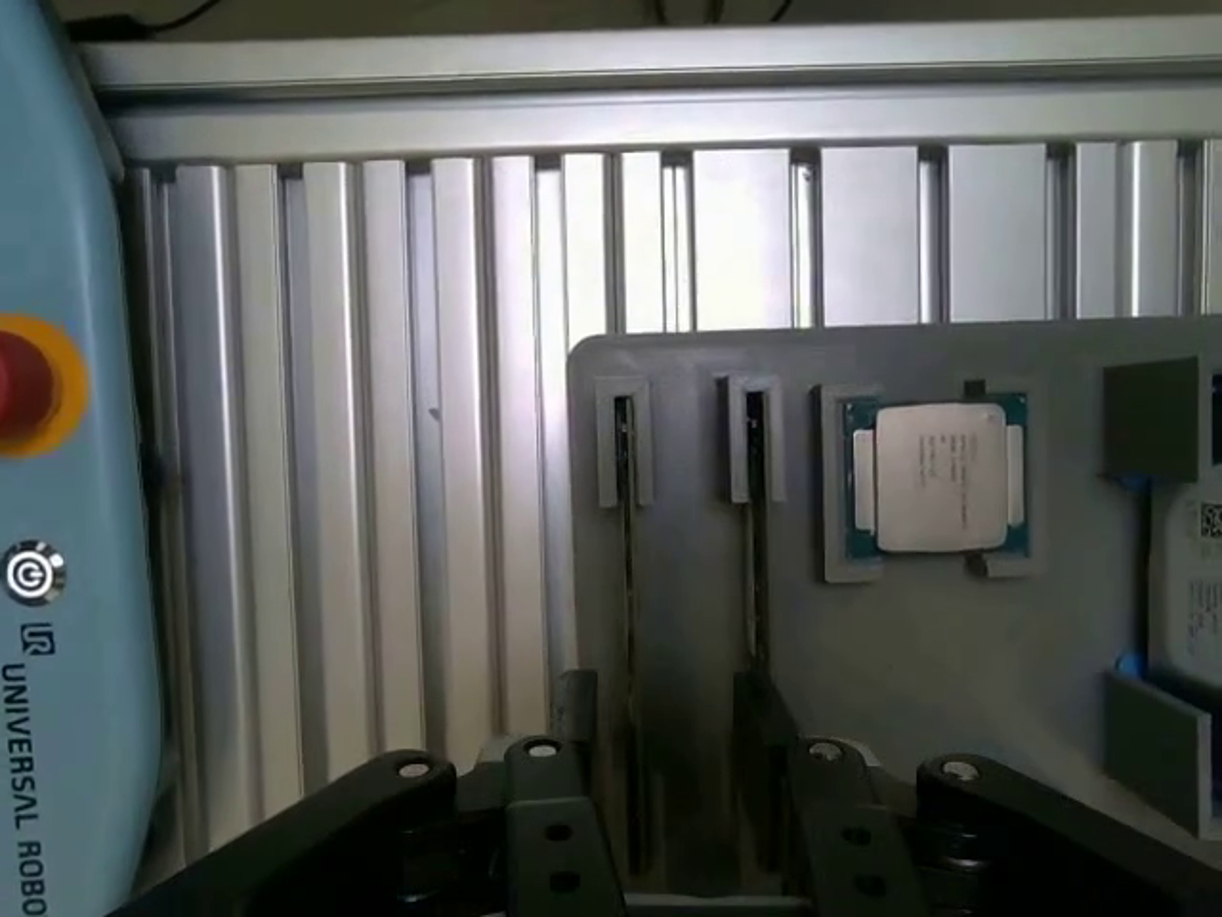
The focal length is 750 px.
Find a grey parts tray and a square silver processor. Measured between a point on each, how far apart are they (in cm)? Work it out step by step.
Grey parts tray: at (982, 654), depth ~ 22.9 cm
Square silver processor: at (944, 488), depth ~ 21.3 cm
Difference in the image plane ~ 5.5 cm
Depth difference = 22.9 - 21.3 = 1.6 cm
Straight-line distance = sqrt(difference in the image plane**2 + depth difference**2) = sqrt(5.5**2 + 1.6**2) = 5.7 cm
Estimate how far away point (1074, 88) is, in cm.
23.0
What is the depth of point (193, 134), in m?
0.23
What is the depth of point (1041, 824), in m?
0.09
